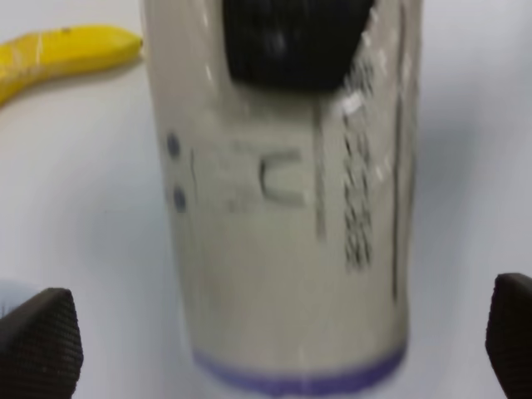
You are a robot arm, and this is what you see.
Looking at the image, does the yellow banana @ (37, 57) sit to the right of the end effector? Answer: nope
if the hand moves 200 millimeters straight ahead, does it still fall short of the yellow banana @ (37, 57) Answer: yep
